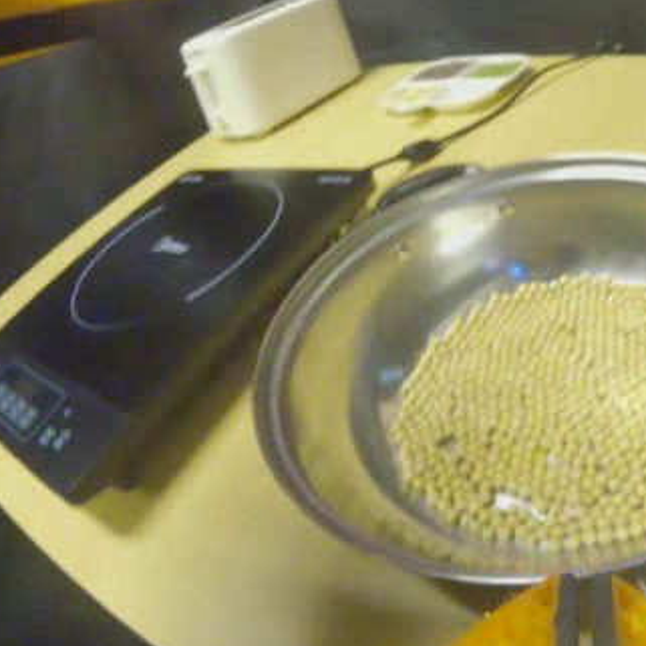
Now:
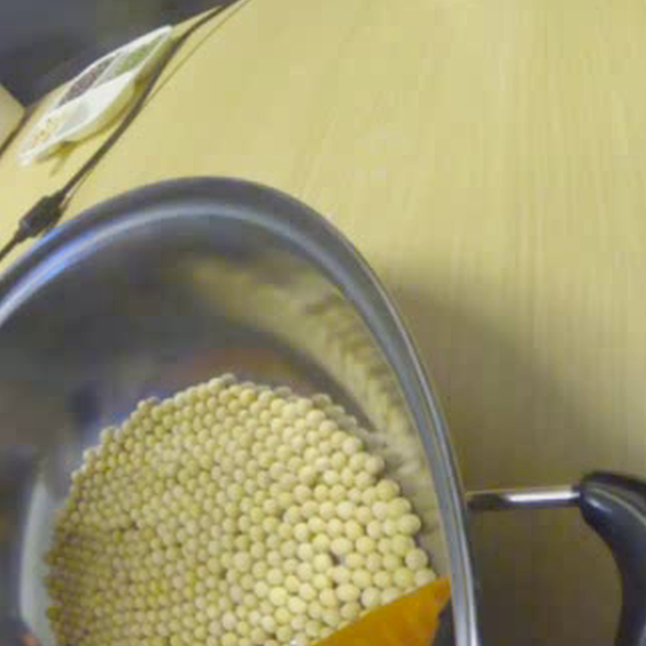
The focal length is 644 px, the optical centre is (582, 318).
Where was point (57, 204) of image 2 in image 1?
[434, 146]
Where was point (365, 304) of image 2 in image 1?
out of view
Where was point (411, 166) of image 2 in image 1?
out of view
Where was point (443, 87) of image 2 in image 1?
out of view
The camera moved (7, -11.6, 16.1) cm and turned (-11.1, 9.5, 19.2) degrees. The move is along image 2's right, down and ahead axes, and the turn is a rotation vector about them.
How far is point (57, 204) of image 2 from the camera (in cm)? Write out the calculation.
In image 1: (434, 146)
Lens distortion: too large to triangulate
Estimated depth ~ 33.8 cm
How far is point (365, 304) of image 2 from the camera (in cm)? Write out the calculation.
In image 1: out of view, so can't triangulate
Estimated depth ~ 12.7 cm
